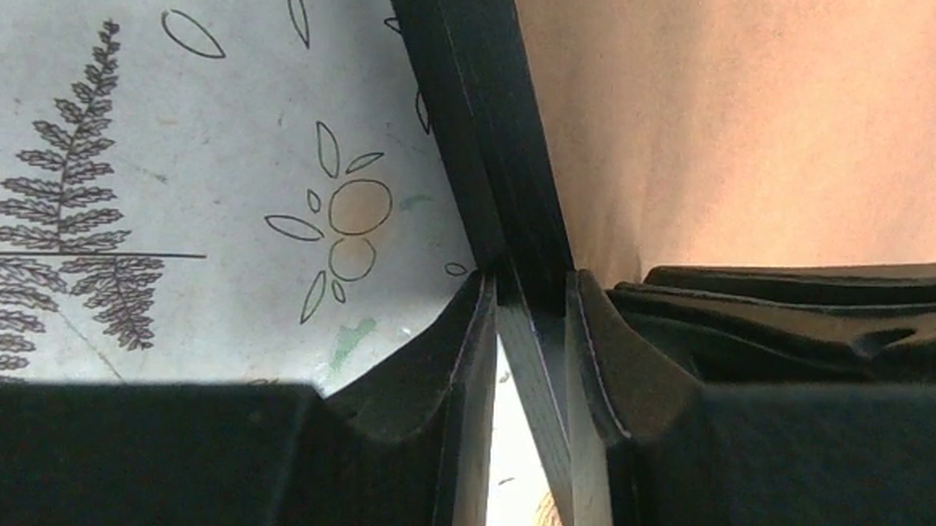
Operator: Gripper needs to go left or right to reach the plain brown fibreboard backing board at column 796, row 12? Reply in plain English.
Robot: Right, no doubt.
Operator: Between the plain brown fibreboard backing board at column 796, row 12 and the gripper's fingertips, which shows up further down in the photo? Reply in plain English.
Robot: In the photo, the gripper's fingertips appear further down.
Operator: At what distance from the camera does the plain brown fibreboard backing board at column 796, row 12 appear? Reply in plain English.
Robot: Somewhere near 19.5 cm.
